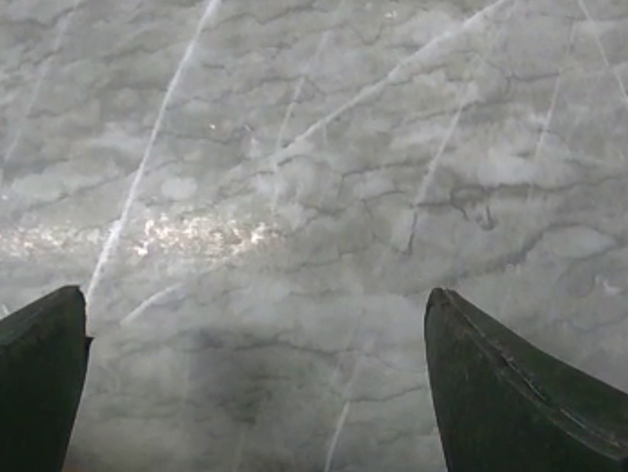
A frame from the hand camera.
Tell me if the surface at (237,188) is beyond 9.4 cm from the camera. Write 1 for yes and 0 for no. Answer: 1
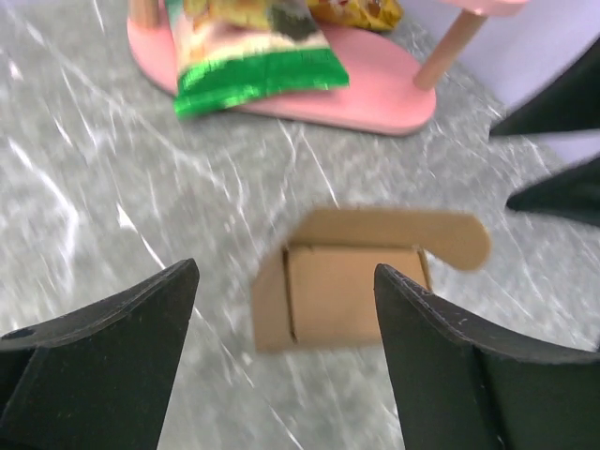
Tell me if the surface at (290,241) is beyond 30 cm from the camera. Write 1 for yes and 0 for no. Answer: 0
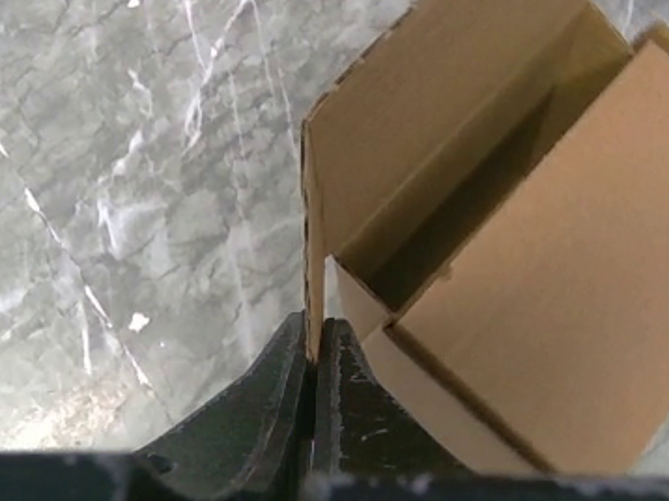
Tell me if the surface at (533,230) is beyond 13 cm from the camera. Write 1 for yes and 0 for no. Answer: 1
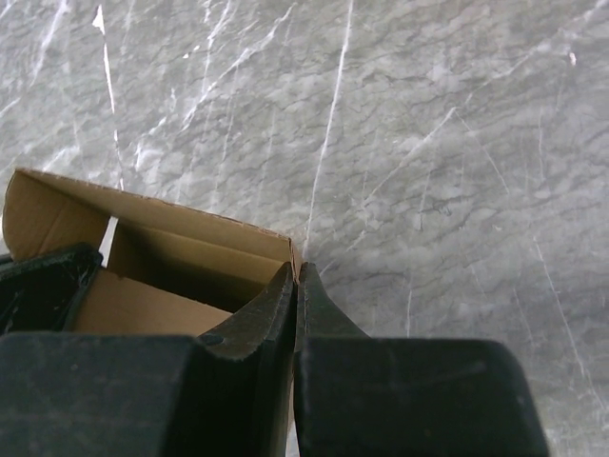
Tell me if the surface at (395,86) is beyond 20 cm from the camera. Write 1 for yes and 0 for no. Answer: 1
